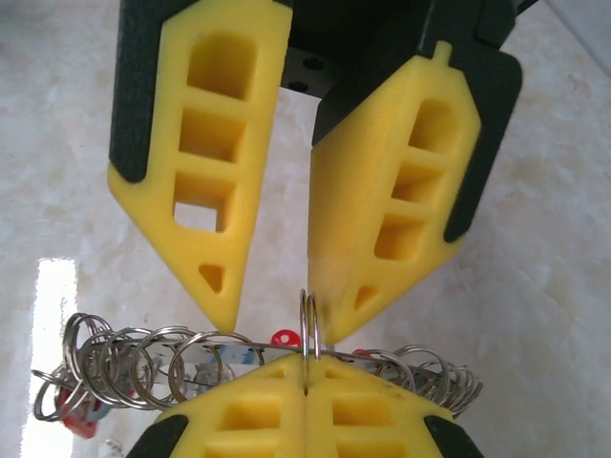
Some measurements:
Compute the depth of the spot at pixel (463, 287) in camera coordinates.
30.3 cm
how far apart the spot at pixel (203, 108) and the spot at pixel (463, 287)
28.8 cm
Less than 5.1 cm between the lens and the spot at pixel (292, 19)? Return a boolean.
false
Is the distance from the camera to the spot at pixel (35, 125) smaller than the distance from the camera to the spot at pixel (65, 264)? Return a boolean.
false
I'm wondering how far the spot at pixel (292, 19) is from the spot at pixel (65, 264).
24.4 cm
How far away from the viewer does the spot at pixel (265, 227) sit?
29.9 cm
